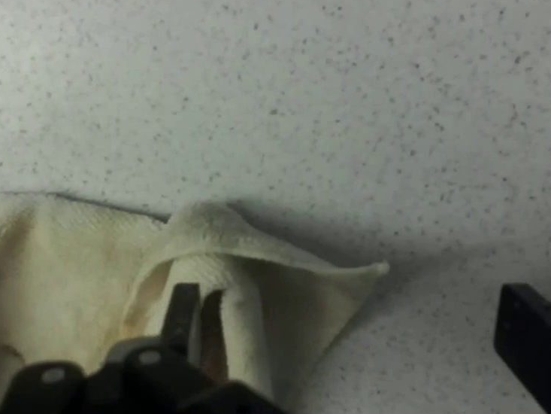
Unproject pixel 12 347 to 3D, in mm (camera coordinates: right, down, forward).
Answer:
(-114, 61, 229)

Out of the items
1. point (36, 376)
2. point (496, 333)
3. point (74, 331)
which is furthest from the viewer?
point (74, 331)

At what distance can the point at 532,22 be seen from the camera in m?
0.185

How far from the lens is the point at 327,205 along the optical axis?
21.0 cm

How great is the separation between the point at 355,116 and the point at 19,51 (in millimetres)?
137

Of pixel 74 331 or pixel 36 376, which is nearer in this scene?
pixel 36 376

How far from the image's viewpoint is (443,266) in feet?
0.678

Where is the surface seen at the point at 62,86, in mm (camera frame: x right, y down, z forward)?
(-86, -48, 219)

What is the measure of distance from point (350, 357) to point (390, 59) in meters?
0.115

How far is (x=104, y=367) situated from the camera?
11.7cm

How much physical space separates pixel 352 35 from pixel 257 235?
7.7 cm

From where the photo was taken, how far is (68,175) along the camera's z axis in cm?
22.7

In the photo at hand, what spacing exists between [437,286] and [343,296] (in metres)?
0.036

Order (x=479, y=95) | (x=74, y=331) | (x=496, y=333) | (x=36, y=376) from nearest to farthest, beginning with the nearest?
(x=36, y=376) < (x=496, y=333) < (x=479, y=95) < (x=74, y=331)

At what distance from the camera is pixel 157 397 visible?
0.330 ft

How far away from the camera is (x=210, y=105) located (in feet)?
0.688

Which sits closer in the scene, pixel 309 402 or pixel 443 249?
pixel 443 249

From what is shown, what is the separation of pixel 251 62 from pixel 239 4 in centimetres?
2.0

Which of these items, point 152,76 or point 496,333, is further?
point 152,76

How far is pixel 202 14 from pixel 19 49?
0.079 metres

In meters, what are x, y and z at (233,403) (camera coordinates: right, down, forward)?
(-0.007, 0.033, 0.092)

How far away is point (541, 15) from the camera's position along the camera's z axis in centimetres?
18.4

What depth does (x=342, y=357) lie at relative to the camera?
0.729 feet
